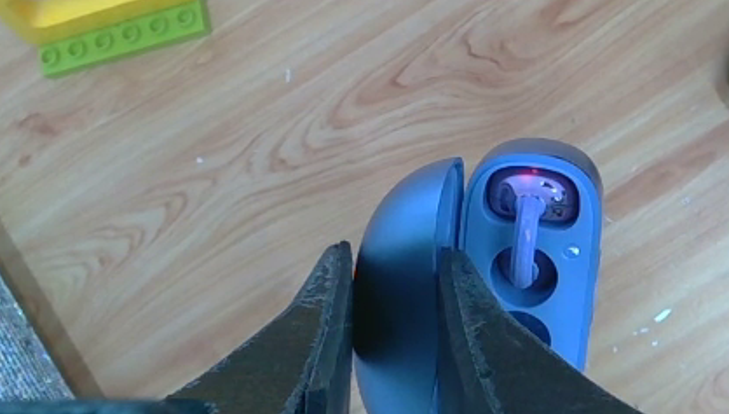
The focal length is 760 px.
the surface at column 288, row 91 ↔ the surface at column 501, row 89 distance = 11.0 centimeters
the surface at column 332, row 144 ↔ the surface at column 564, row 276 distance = 25.1 centimeters
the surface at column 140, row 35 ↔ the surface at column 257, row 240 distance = 12.6 centimeters
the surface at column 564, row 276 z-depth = 14.5 centimeters
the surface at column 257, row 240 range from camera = 39.0 centimeters
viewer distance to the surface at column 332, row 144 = 38.6 centimeters
